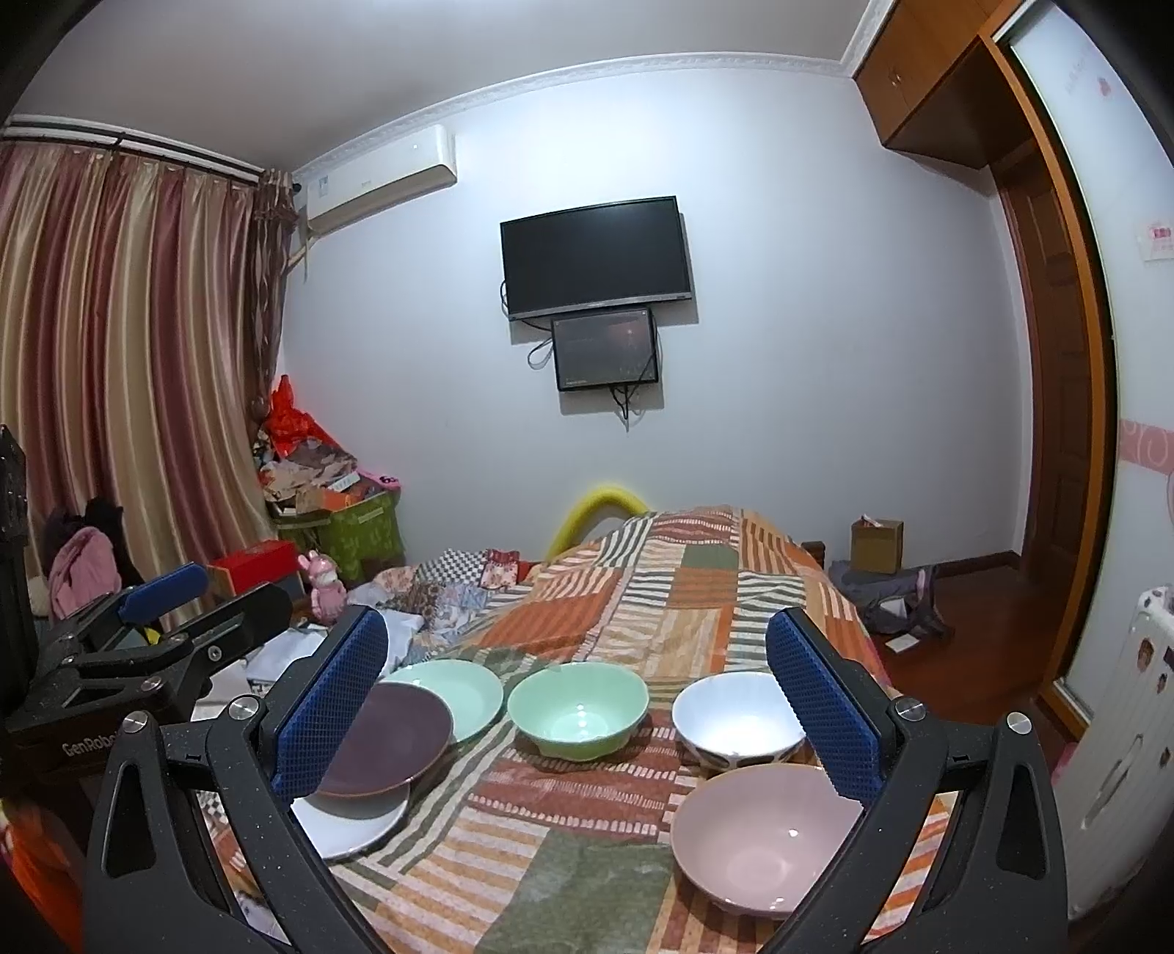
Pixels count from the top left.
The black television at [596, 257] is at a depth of 160.2 centimeters.
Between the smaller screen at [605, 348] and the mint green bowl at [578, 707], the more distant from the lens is the smaller screen.
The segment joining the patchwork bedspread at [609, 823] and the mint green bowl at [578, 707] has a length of 18.1 centimeters.
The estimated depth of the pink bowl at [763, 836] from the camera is 25.1 centimeters.
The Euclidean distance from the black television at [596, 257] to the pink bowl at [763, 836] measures 178.5 centimeters.
